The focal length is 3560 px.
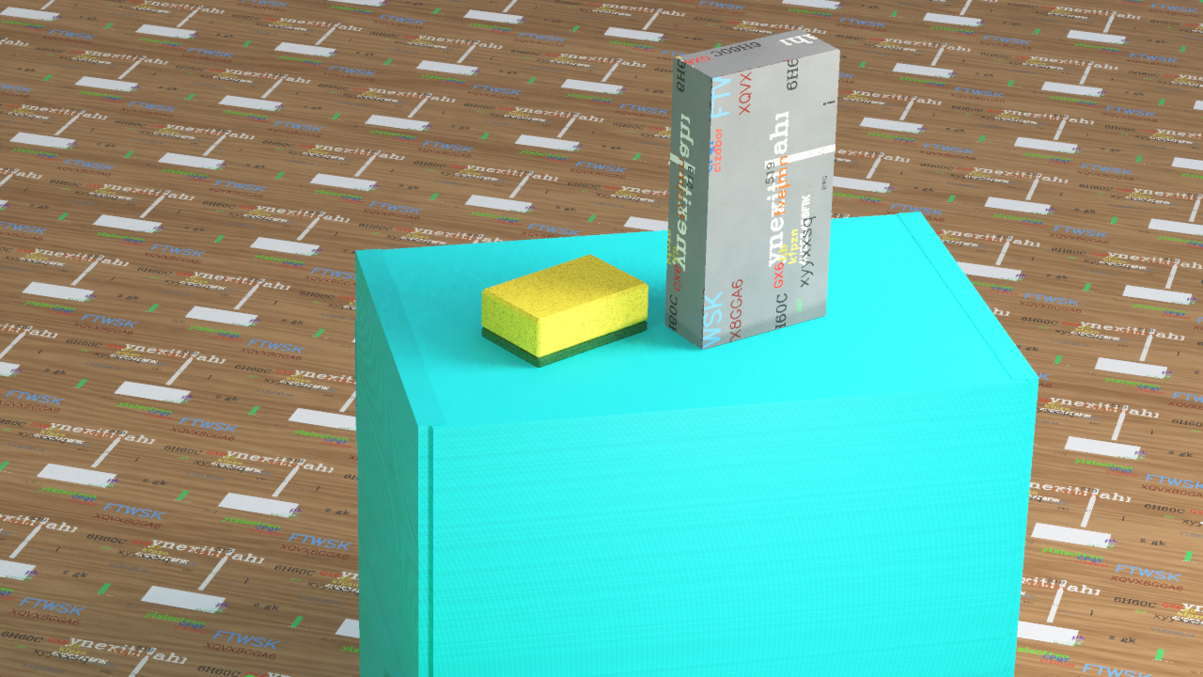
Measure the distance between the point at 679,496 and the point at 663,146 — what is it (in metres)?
1.565

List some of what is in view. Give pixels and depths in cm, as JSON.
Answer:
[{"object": "box", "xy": [750, 187], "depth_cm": 210.3}]

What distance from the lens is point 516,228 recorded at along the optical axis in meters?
3.434

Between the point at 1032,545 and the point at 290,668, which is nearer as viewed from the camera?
the point at 290,668

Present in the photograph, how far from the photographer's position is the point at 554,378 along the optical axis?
2.095 metres

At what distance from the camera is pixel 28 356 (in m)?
3.163

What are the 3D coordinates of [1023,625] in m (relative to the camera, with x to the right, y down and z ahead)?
(0.330, 0.224, 2.777)

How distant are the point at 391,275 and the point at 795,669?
35.1 cm

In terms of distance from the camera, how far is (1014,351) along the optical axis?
2139mm

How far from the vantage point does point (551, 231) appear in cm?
342.9

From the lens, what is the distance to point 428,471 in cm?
204.9

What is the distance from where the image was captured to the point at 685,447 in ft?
6.804

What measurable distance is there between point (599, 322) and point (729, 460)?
0.118 metres

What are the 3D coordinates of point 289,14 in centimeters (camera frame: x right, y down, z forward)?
(-34.5, -35.9, 393.9)

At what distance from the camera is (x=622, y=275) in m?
2.151

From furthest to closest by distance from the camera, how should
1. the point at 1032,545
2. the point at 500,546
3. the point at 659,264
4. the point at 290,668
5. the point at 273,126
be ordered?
the point at 273,126, the point at 1032,545, the point at 290,668, the point at 659,264, the point at 500,546

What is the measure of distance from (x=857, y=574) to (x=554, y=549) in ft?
0.623

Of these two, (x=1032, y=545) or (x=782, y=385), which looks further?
(x=1032, y=545)
